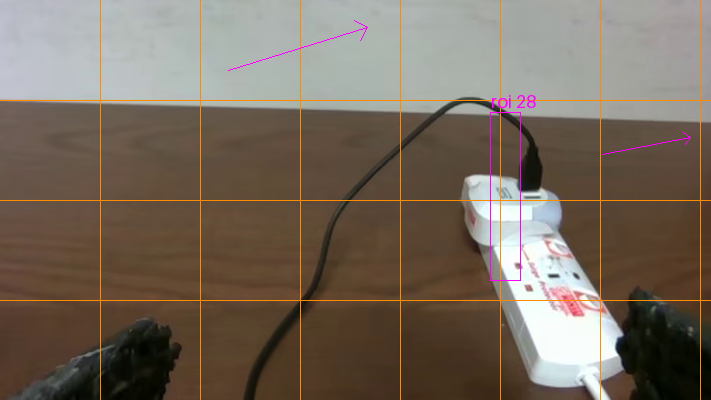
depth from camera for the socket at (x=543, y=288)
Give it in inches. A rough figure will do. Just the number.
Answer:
12
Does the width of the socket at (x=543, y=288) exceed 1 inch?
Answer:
Yes
